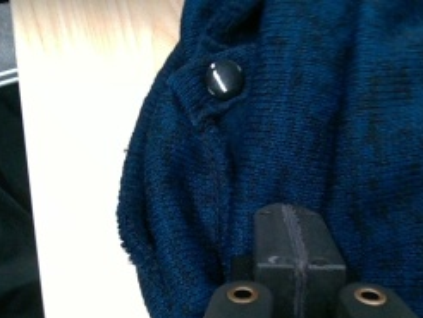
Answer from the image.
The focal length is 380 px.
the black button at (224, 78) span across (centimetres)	1.4
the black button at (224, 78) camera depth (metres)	0.140
